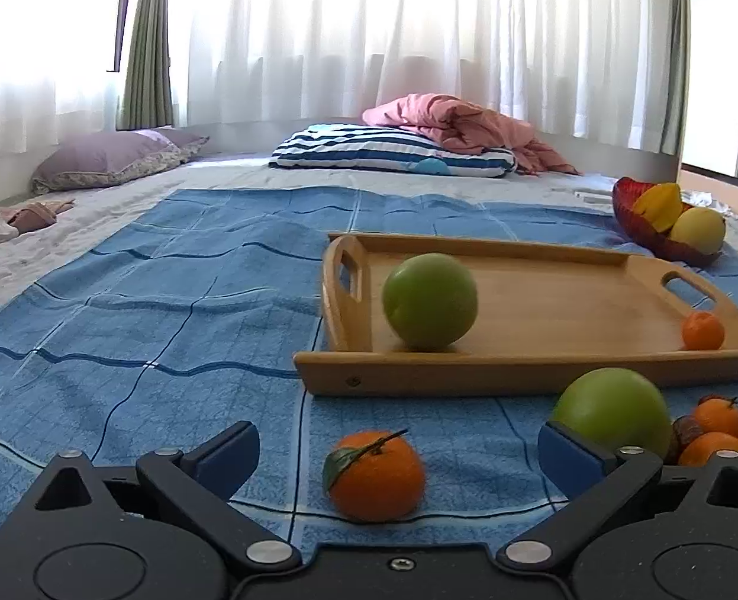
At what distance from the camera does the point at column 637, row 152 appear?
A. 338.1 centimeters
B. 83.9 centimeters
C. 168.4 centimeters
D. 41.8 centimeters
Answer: C
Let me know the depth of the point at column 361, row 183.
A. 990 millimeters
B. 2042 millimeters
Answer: A
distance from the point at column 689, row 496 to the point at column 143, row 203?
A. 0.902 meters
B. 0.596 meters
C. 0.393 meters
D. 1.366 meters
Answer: A
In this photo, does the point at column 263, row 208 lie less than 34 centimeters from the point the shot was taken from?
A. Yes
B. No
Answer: B
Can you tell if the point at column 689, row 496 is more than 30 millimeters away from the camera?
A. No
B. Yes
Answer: B
